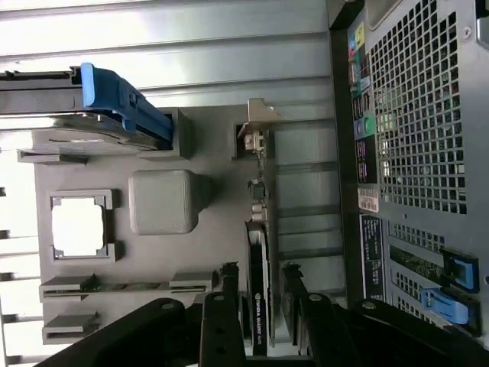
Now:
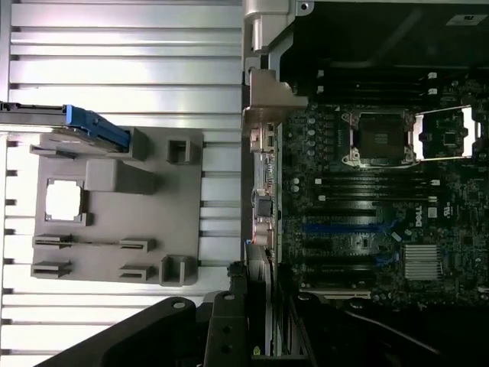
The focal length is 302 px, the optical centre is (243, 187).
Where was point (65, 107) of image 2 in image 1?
[77, 72]
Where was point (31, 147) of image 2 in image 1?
[20, 153]
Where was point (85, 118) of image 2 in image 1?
[118, 94]
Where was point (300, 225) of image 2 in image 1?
hidden
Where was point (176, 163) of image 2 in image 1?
[241, 158]
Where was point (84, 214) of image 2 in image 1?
[111, 245]
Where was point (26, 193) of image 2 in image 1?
[22, 221]
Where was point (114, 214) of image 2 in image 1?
[153, 240]
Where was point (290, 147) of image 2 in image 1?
hidden
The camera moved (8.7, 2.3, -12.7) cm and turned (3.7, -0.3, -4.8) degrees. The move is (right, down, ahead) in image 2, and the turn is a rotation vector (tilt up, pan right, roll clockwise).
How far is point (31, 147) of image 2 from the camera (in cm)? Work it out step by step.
In image 1: (20, 153)
Lens distortion: small
Without the rotation = (20, 153) rotated by (-3.7, 0.3, 4.8) degrees = (27, 154)
Parallax in y = 154 - 147 = 7 px, too small to triangulate
Depth: about 36.2 cm
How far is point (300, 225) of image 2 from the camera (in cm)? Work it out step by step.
In image 1: hidden, so can't triangulate
Depth: about 38.5 cm
